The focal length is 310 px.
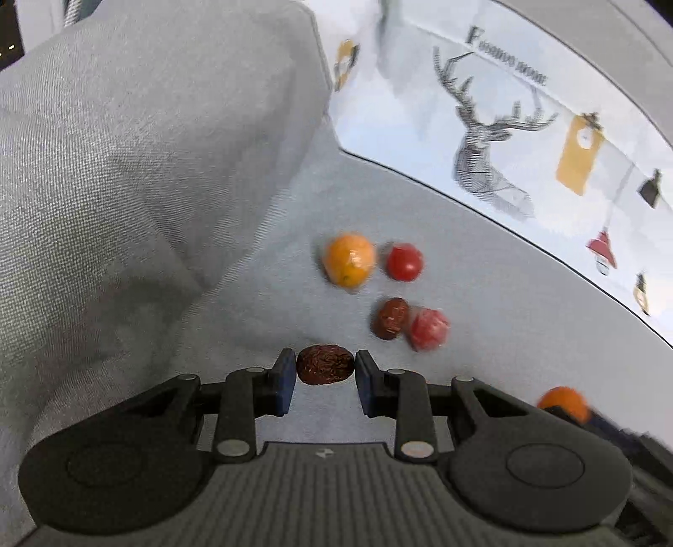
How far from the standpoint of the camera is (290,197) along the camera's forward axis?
0.266 m

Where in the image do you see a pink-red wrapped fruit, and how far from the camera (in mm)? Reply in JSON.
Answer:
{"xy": [429, 328], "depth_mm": 214}

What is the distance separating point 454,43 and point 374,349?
38.1cm

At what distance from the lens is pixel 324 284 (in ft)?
0.788

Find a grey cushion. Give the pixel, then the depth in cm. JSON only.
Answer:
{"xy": [139, 168], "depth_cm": 10.5}

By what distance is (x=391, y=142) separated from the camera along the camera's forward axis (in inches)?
13.13

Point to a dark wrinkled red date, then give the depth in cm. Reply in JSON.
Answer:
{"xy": [325, 364], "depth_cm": 14.0}

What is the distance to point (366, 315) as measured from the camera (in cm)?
23.5

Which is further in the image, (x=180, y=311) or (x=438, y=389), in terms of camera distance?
(x=180, y=311)

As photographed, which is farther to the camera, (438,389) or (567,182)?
(567,182)

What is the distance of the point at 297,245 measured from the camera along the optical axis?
0.252 m

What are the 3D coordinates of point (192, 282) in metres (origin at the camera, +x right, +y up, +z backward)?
(-0.087, -0.001, -0.188)

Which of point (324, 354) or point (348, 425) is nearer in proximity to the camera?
point (324, 354)

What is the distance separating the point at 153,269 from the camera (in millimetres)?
137

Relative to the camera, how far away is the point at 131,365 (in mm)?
137

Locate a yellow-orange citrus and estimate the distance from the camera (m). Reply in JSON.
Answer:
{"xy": [350, 258], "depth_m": 0.219}

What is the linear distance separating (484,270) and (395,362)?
5.48 inches

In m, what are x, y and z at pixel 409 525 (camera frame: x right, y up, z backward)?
(0.014, -0.042, -0.040)

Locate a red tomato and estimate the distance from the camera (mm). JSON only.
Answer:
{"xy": [404, 262], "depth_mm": 239}

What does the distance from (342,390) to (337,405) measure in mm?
11

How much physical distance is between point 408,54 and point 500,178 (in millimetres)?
200

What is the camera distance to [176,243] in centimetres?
15.1
